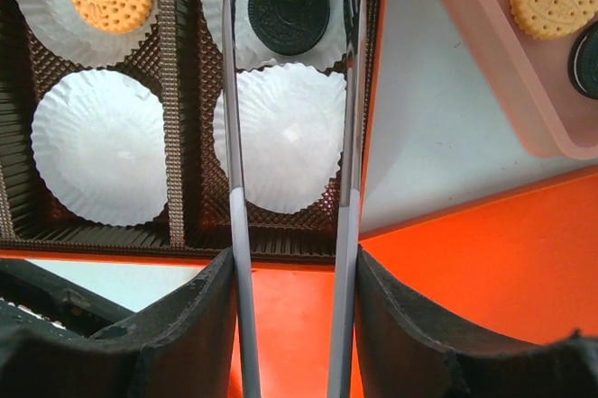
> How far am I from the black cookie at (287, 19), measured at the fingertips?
Around 14.9cm.
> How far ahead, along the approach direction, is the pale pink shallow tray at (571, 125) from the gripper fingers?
Around 10.9cm.
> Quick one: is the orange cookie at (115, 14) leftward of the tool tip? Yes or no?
Yes.
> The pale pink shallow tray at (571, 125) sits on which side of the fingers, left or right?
Right.
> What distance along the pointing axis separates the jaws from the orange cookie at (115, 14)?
Around 14.8cm.
